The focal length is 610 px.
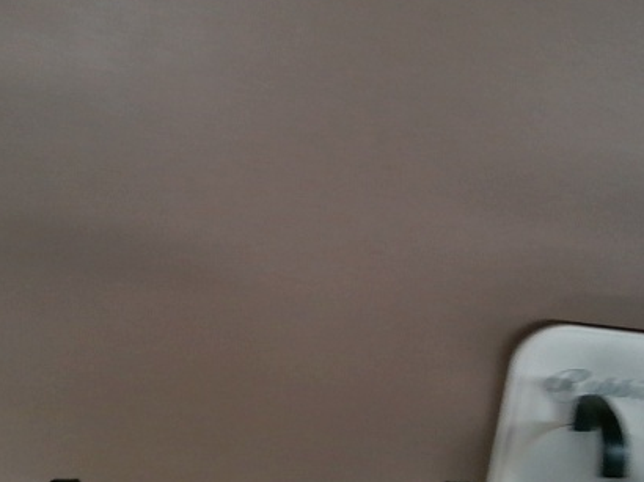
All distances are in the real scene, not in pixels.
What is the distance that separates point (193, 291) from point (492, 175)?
8.90 inches

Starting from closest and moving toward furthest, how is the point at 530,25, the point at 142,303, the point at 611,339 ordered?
the point at 530,25, the point at 611,339, the point at 142,303

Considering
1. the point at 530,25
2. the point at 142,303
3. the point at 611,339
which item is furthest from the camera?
the point at 142,303

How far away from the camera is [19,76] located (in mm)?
428

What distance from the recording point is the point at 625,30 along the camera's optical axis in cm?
38.8

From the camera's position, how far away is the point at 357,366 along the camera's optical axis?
44.8 cm

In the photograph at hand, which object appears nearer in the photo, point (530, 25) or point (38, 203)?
point (530, 25)

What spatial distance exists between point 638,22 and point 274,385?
0.342 meters

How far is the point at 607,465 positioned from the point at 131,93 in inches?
15.46

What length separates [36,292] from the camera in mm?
460

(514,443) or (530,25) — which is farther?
(514,443)

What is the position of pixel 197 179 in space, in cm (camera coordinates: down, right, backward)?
(-4.3, -8.8, -43.1)

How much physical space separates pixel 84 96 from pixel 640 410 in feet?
1.480

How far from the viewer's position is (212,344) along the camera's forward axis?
0.455 metres

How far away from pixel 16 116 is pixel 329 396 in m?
0.306

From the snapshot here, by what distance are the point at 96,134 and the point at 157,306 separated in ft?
0.434

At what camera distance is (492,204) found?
16.38 inches

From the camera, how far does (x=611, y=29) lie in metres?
0.389

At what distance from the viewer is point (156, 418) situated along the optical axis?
472mm

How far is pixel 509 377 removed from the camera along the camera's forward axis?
1.421ft

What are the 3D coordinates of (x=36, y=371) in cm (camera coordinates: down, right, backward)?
(10.5, -23.0, -47.4)

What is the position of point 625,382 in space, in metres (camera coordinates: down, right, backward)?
(0.100, 0.213, -0.427)

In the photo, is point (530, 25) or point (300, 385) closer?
point (530, 25)
